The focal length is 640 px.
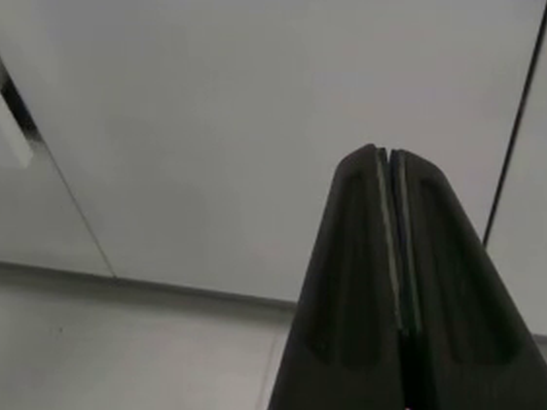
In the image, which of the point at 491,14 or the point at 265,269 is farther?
the point at 265,269

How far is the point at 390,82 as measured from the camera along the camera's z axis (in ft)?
1.376

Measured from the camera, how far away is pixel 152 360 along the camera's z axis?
2.389 ft

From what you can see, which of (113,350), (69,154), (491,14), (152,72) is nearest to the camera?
(491,14)

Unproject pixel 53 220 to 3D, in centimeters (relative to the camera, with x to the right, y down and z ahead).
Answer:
(-20.8, 1.4, 63.3)

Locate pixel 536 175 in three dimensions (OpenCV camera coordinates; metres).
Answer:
(0.197, -0.022, 0.458)

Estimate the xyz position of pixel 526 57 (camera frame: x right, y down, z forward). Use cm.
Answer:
(15.8, -9.2, 38.0)

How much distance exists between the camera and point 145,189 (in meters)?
0.565

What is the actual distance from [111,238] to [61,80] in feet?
0.651

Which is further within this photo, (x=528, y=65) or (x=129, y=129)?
(x=129, y=129)

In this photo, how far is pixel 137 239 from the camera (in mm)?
632

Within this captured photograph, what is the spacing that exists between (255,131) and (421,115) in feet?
0.408

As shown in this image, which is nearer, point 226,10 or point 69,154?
point 226,10

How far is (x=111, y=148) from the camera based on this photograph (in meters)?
0.531

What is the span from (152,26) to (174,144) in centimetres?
11.2

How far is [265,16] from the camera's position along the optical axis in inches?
15.68

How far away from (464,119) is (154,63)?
0.716ft

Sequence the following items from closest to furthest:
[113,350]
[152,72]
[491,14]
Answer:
[491,14]
[152,72]
[113,350]

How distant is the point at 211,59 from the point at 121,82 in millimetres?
77

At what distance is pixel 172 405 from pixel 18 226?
9.58 inches

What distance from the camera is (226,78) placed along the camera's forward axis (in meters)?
0.447

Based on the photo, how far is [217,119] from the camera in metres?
0.480

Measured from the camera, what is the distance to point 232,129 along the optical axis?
0.486 metres
